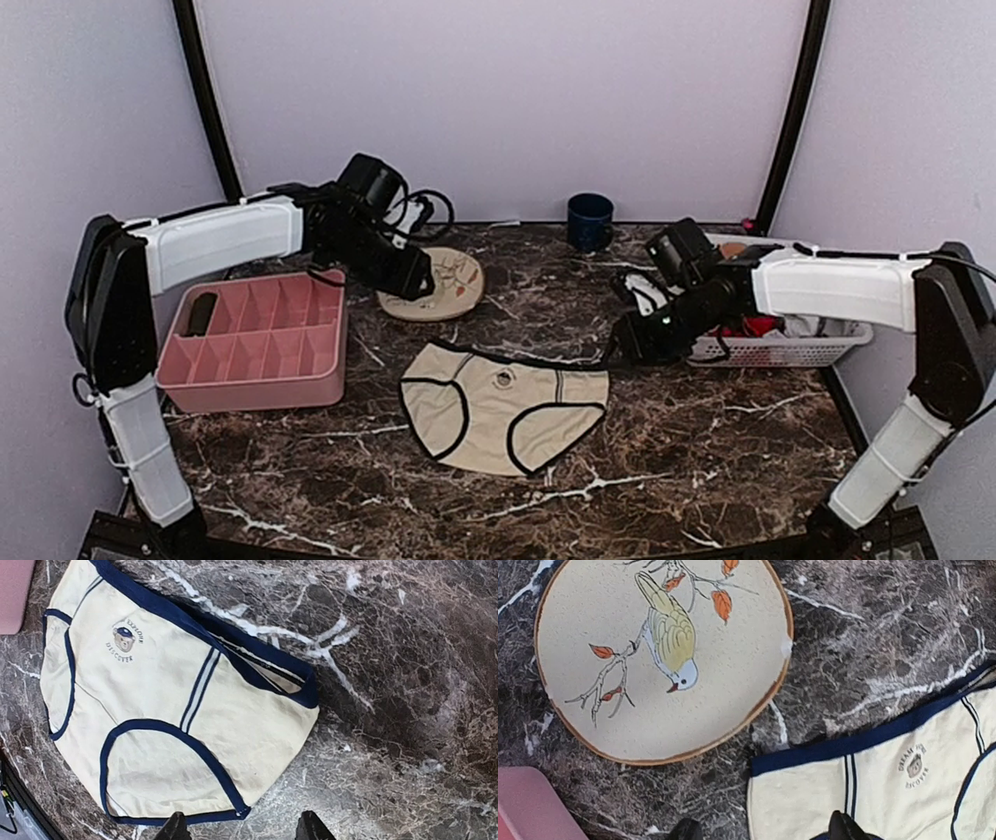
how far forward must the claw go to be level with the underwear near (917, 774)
11.2 centimetres

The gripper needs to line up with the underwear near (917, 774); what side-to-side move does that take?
right: 13.6 centimetres

